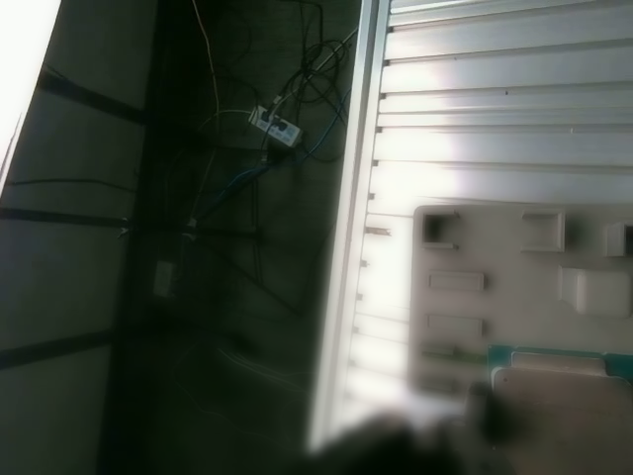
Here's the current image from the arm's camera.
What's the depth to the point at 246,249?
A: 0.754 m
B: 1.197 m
B
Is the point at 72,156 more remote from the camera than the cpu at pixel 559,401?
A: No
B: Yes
B
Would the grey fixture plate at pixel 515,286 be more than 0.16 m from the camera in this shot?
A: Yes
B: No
A
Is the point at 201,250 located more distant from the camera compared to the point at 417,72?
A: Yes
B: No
A
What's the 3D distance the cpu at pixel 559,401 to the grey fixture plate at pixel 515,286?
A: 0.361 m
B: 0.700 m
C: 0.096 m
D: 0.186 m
D
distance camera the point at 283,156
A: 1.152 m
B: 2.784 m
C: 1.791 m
A
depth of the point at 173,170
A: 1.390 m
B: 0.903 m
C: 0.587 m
A
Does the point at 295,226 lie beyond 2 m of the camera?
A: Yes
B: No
B
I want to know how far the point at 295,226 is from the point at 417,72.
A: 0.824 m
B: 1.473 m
A
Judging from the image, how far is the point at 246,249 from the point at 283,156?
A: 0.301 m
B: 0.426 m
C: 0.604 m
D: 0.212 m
A
